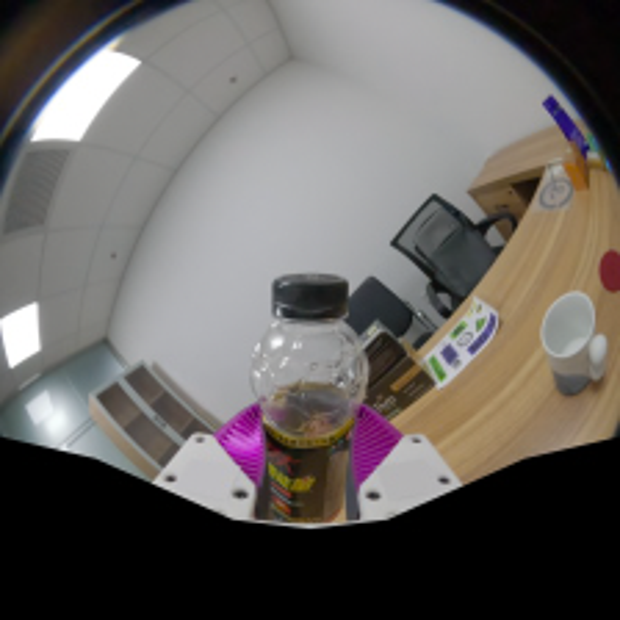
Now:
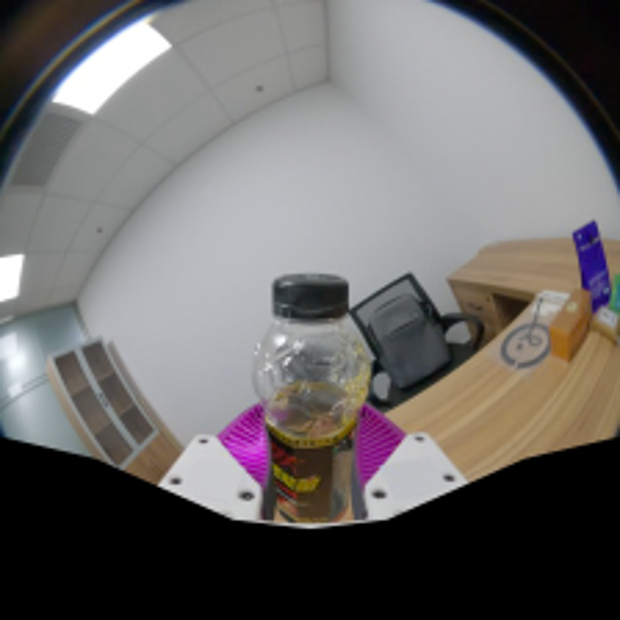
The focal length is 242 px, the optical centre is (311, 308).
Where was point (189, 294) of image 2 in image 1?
[225, 283]
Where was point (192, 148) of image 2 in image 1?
[185, 150]
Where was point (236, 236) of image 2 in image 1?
[257, 212]
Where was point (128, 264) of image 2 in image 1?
[153, 278]
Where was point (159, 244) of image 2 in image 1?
[179, 247]
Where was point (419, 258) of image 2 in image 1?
[435, 185]
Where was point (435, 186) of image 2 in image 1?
[425, 120]
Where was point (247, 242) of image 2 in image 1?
[269, 214]
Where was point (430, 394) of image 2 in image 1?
[505, 255]
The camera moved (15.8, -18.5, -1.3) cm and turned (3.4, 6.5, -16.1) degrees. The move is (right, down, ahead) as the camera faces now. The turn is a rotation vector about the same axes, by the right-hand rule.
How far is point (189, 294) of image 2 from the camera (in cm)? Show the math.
Match in image 1: (225, 283)
Lens distortion: too large to triangulate
Estimated depth: about 171.8 cm
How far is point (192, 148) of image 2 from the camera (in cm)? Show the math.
Match in image 1: (185, 150)
Lens distortion: too large to triangulate
Estimated depth: about 149.1 cm
